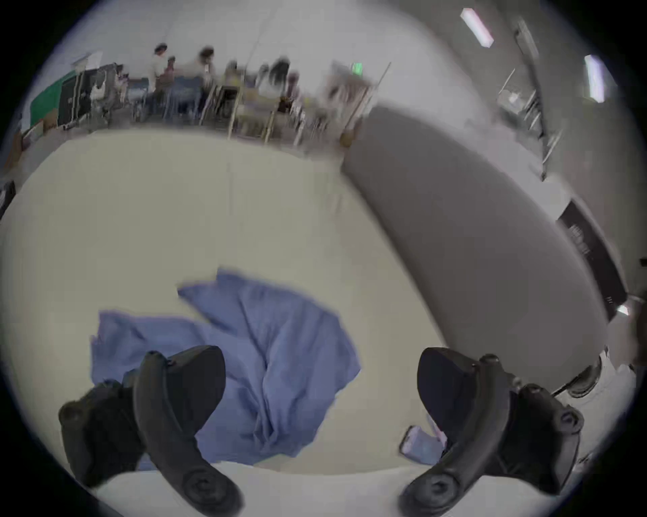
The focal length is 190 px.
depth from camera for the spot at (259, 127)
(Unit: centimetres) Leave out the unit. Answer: 242.2
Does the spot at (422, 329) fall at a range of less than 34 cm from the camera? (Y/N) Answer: N.
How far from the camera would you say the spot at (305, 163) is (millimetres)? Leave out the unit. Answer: 960
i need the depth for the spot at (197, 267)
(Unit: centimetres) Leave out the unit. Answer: 32.6
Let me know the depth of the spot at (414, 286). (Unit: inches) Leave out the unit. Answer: 24.4
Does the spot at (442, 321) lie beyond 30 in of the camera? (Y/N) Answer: N.
